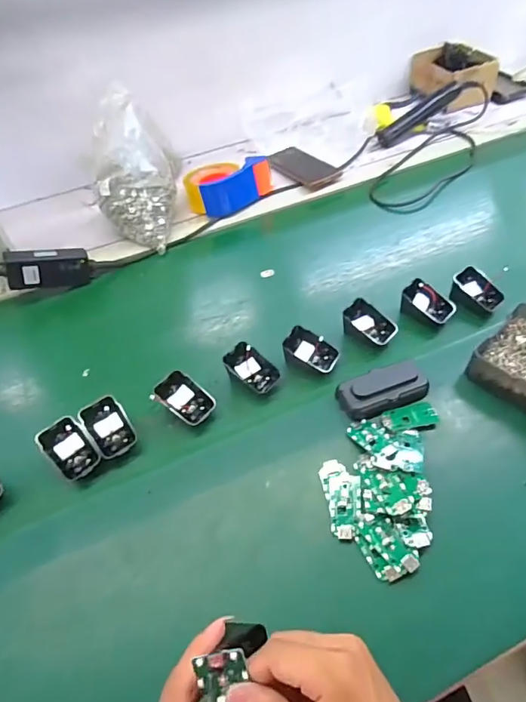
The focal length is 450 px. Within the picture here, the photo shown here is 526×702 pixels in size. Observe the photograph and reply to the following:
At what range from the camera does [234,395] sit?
1.895 ft

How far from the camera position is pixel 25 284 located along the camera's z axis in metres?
0.69

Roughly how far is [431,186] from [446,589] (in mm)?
709

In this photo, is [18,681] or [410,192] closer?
[18,681]

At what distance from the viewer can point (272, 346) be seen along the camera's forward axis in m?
0.62

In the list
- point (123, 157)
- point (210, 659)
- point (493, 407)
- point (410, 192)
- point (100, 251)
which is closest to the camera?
point (210, 659)

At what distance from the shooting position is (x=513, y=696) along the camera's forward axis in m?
0.91

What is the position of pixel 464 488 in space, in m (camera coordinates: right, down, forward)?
(0.219, 0.150, 0.482)

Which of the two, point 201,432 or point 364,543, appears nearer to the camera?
point 364,543

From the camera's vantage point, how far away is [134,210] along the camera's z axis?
0.75m

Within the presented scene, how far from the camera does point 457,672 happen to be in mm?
395

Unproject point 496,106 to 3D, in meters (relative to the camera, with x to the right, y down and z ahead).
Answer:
(0.528, -0.551, 1.026)

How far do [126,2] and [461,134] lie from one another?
2.320 ft

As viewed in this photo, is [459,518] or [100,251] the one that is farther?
[100,251]

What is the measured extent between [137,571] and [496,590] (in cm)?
35.2

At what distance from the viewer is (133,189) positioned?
764 mm

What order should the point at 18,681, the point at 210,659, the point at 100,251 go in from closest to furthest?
the point at 210,659
the point at 18,681
the point at 100,251

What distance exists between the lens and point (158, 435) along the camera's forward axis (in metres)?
0.54

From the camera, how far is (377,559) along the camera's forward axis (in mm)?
425

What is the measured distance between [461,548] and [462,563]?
1.4 cm

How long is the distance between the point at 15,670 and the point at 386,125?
103.9 cm

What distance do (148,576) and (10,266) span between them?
484mm

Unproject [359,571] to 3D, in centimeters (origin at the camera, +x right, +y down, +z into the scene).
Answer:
(9.4, 21.4, 43.1)
